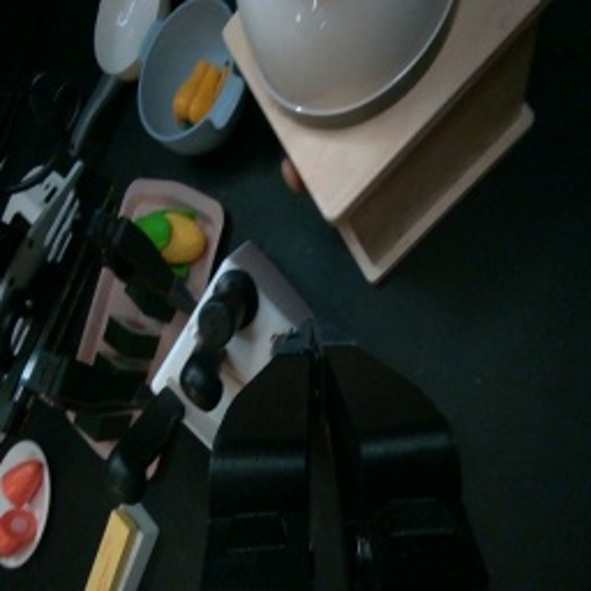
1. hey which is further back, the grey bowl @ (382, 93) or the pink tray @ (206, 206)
the pink tray
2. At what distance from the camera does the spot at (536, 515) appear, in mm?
around 227 millimeters
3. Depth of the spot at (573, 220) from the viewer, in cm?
around 24.7 centimeters
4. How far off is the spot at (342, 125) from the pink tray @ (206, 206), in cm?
around 21.4 centimeters
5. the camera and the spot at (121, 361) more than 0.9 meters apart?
no
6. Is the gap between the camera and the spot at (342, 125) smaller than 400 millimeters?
yes
